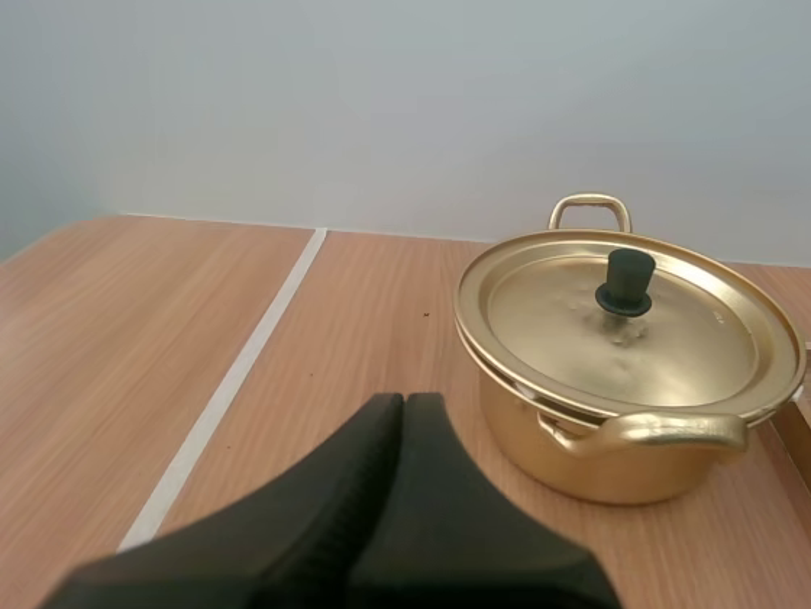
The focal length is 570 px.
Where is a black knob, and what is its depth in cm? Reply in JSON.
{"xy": [623, 296], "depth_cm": 27.7}
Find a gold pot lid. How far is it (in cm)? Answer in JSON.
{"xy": [713, 347], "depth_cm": 26.8}
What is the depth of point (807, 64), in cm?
40.9
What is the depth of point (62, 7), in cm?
41.7
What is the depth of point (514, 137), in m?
0.453
